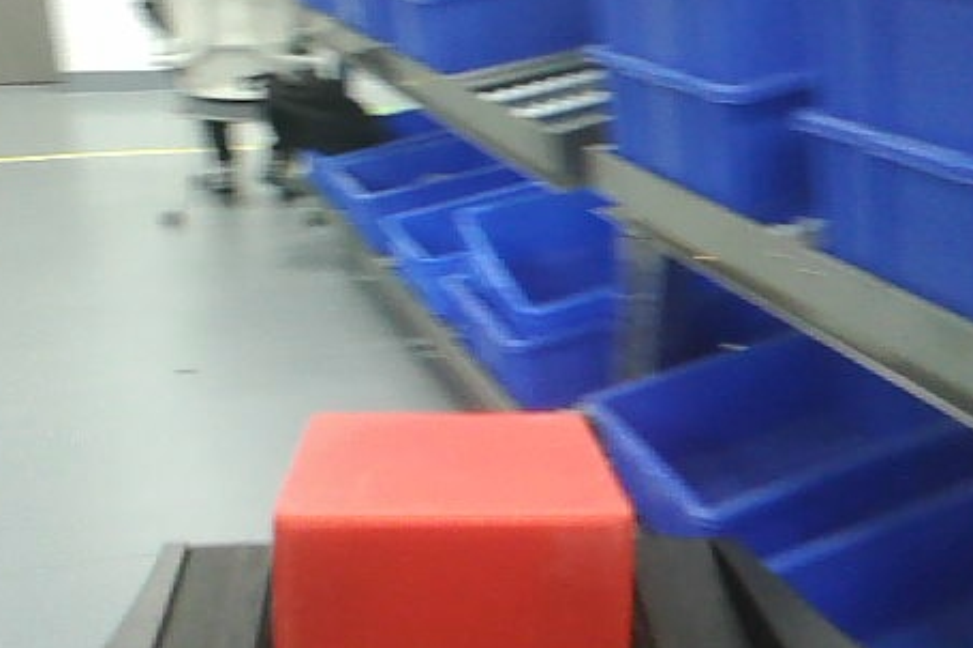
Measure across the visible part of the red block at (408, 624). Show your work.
Real span ~ 3.3 cm
Edge pixels: (272, 626), (629, 623)
Span in the image = sqrt((629 - 272)**2 + (626 - 623)**2) = 357 px
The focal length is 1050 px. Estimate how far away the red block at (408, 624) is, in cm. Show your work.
Depth = focal length * real span / span in the image = 1050 * 3.3 / 357 = 9.7 cm
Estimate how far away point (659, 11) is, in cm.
128.0
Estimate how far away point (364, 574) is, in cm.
9.6
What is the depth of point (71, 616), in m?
1.70
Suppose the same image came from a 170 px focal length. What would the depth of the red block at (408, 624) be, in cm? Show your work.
Depth = focal length * real span / span in the image = 170 * 3.3 / 357 = 1.6 cm
